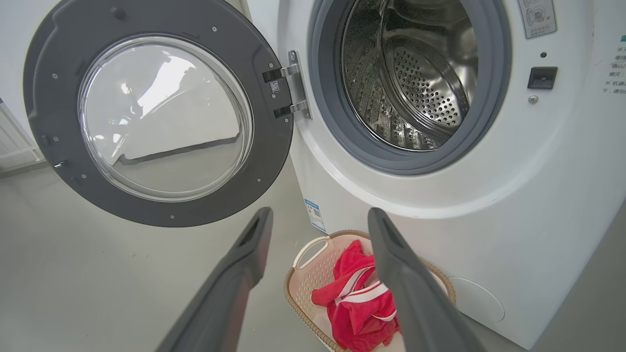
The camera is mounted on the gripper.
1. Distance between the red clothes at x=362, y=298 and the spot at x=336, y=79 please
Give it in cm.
41.4
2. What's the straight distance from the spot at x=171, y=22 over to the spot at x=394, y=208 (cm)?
50.4
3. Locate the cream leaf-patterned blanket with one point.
not in this picture
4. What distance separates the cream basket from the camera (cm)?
54.6
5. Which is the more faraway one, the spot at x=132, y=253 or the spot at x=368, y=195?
spot at x=132, y=253
